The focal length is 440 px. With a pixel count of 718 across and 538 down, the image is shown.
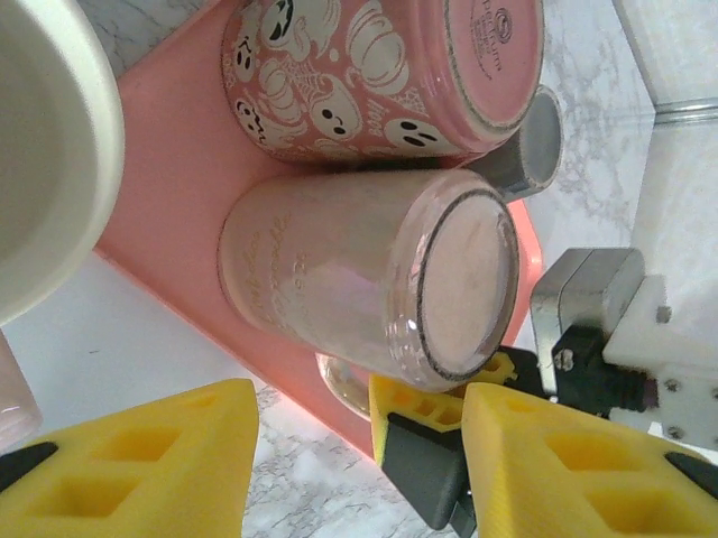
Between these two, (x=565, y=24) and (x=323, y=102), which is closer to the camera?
(x=323, y=102)

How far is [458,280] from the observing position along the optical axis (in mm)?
149

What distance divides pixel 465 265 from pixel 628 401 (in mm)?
66

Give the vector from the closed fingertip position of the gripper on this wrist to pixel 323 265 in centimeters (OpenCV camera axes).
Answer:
(-1.3, -3.0, 5.8)

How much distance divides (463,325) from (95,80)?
126 millimetres

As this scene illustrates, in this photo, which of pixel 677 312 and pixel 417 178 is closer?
pixel 417 178

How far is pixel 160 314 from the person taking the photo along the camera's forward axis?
0.200 metres

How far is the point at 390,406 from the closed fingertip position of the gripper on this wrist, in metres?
0.097

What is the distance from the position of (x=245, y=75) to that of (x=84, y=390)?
0.492 feet

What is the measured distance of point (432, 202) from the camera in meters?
0.137

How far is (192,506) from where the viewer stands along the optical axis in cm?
6.2

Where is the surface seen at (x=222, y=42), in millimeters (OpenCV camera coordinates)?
(-62, -104, 200)

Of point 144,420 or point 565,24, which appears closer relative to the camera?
point 144,420

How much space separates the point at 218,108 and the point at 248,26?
1.54 inches

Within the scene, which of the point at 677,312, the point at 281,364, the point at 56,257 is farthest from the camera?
the point at 677,312

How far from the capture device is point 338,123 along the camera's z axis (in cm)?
17.4

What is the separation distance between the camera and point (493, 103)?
0.159 metres

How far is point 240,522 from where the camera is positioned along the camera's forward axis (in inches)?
3.38

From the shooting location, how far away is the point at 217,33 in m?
0.200

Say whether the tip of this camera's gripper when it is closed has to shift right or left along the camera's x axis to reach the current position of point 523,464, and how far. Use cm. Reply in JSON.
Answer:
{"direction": "right", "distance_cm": 2.3}

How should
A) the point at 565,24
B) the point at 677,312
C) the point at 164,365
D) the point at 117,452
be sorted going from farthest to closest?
the point at 677,312 → the point at 565,24 → the point at 164,365 → the point at 117,452

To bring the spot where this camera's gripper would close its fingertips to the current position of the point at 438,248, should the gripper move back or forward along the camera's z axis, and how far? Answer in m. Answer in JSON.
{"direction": "forward", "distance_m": 0.042}

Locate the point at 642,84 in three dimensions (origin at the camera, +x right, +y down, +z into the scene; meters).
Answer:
(0.459, -0.294, 0.700)

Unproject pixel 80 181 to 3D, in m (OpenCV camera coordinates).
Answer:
(-0.059, -0.018, 0.093)

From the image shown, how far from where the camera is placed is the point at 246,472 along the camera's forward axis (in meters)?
0.088

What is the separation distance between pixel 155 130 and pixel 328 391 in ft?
0.582

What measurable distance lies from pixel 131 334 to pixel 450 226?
0.145 metres
